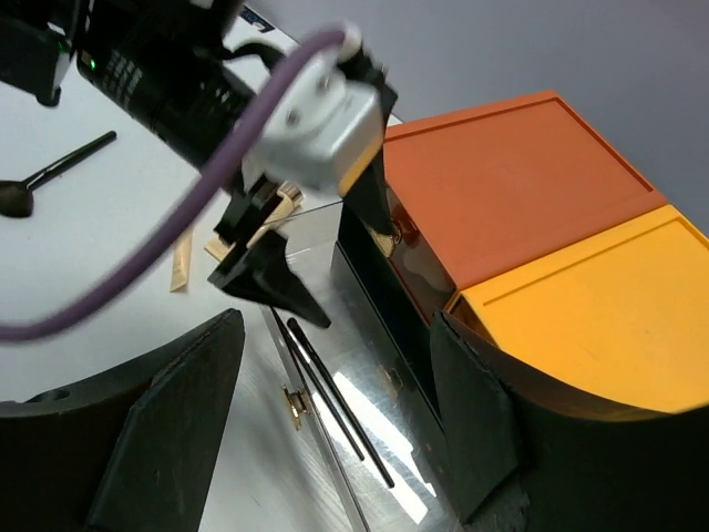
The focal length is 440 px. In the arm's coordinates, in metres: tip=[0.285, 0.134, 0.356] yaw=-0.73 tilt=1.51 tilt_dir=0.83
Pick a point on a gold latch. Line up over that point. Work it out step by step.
Gold latch: pixel (293, 405)
Where the gripper would land: (293, 489)
Offset right in the picture: about -0.010 m
Offset up in the picture: about 0.042 m
Picture right, in the arm's axes = (cos(yaw), sin(yaw)) = (cos(-0.73), sin(-0.73)) = (0.745, -0.667)
Picture up, in the arm's axes = (-sin(yaw), cos(yaw)) = (0.667, 0.745)
Move = offset right * picture right + offset up * picture up = -0.010 * (0.745, -0.667) + 0.042 * (0.667, 0.745) = (0.021, 0.038) m
Target = tip + move = (0.285, 0.134) + (0.021, 0.038) = (0.306, 0.172) m
Distance to move = sqrt(0.021^2 + 0.038^2) = 0.043 m
Already lined up (within 0.02 m)? 0.043 >= 0.02, so no
